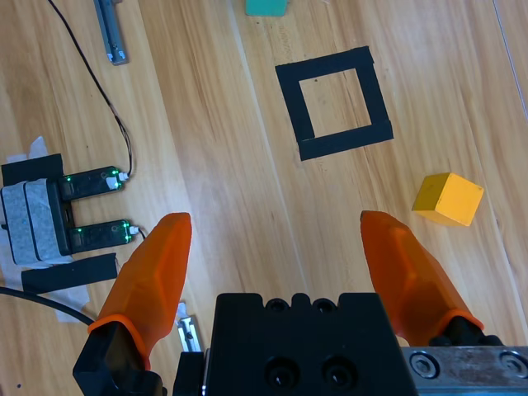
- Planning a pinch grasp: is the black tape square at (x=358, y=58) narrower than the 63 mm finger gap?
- nope
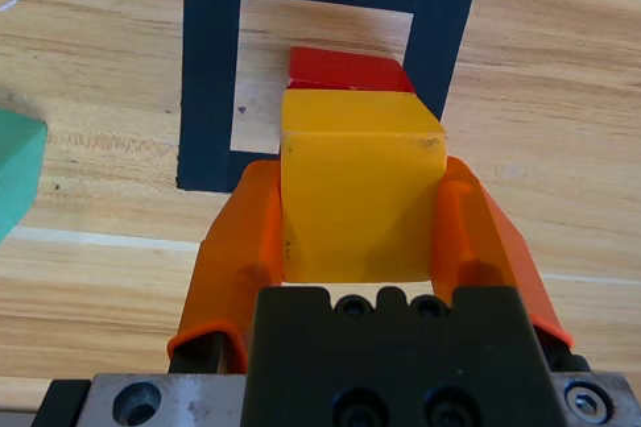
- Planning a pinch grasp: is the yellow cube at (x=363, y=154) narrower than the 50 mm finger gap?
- yep
